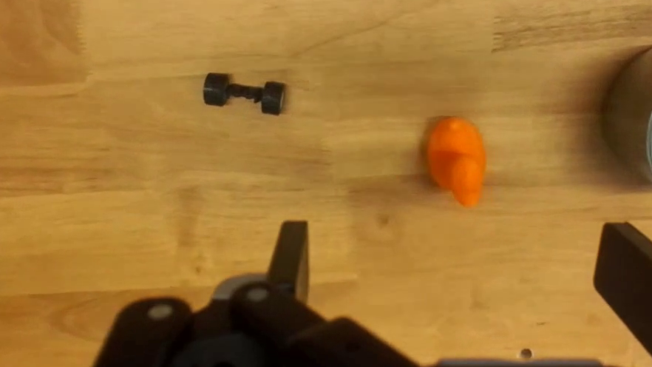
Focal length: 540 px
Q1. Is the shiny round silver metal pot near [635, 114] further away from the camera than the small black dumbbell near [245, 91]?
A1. No

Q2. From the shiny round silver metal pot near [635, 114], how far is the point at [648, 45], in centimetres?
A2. Approx. 6.1 cm

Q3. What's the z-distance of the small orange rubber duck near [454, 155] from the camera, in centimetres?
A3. Approx. 33.2 cm

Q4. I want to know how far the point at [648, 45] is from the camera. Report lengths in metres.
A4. Approx. 0.335 m

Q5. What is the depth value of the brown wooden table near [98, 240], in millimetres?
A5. Approx. 409 mm

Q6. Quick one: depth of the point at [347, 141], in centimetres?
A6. Approx. 37.0 cm

